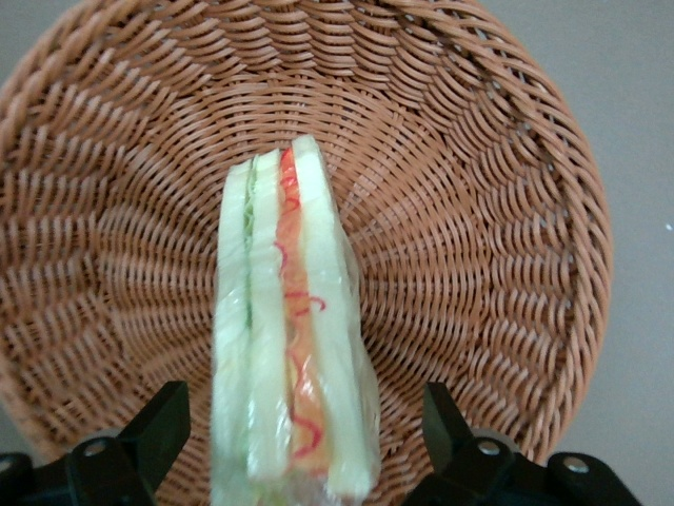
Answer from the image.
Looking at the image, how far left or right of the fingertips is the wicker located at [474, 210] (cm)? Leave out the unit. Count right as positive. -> 8.4
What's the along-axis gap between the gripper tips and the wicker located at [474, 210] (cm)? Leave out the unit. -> 6.4
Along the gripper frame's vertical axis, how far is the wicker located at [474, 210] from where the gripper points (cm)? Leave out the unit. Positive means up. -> 6.8
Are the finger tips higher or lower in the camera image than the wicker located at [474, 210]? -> lower
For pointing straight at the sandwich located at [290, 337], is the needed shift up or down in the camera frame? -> up
